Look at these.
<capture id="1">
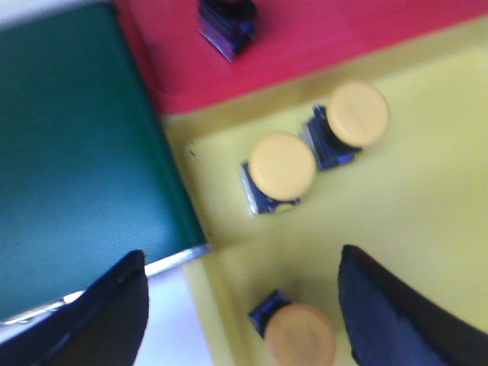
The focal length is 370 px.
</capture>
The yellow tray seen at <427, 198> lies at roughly 295mm from the camera.
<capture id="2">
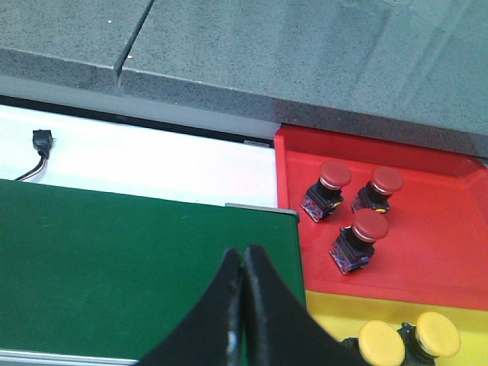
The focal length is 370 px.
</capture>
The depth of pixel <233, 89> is 475mm.
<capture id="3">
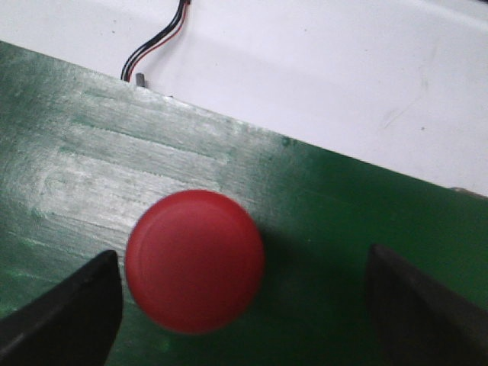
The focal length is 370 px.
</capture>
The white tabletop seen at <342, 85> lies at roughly 270mm from the camera.
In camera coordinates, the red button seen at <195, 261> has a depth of 110mm.
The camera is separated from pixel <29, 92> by 186mm.
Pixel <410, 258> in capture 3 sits 181mm from the camera.
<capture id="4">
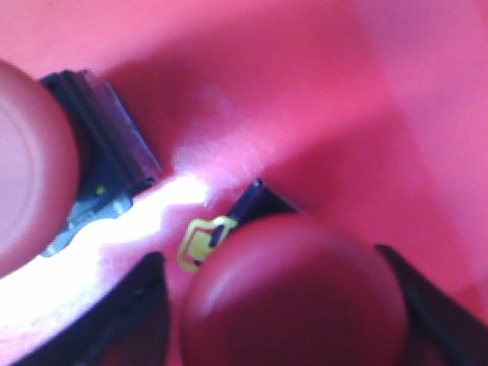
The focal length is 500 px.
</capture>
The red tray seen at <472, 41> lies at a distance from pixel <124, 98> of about 111mm.
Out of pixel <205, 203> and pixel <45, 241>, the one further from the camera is pixel <205, 203>.
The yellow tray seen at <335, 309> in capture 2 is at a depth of 388mm.
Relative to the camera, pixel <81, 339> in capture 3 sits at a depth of 89mm.
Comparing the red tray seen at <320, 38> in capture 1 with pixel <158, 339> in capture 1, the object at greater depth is the red tray seen at <320, 38> in capture 1.
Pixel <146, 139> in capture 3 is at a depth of 185mm.
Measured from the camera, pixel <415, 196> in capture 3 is 186mm away.
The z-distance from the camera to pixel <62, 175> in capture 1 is 207mm.
